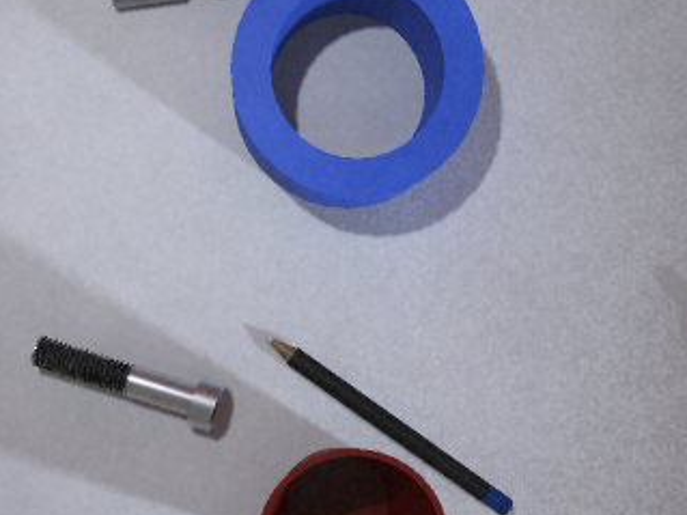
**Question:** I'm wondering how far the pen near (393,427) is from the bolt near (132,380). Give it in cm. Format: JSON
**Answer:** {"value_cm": 12.7}

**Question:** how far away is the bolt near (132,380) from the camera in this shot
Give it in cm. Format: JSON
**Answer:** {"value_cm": 43.0}

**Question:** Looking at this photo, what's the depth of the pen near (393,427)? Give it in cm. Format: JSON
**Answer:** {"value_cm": 45.1}

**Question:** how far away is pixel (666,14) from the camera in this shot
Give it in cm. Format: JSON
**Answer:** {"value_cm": 48.2}

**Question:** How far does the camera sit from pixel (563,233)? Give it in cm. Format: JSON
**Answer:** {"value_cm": 47.3}

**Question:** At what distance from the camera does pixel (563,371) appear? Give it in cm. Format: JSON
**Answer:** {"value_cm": 47.0}

